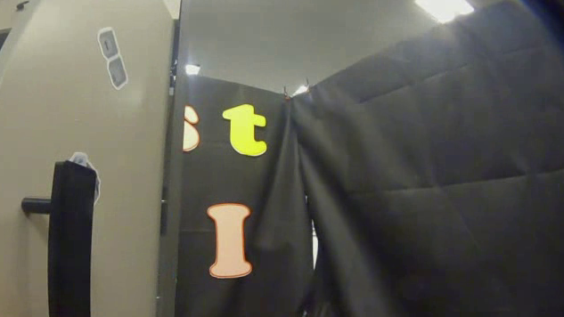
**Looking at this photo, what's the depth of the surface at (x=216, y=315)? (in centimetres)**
~86.8 cm

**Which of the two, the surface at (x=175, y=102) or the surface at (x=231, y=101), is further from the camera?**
The surface at (x=231, y=101)

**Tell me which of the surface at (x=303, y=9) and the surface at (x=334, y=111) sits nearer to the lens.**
The surface at (x=334, y=111)

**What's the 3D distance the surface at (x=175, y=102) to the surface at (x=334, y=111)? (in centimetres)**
~87.5 cm

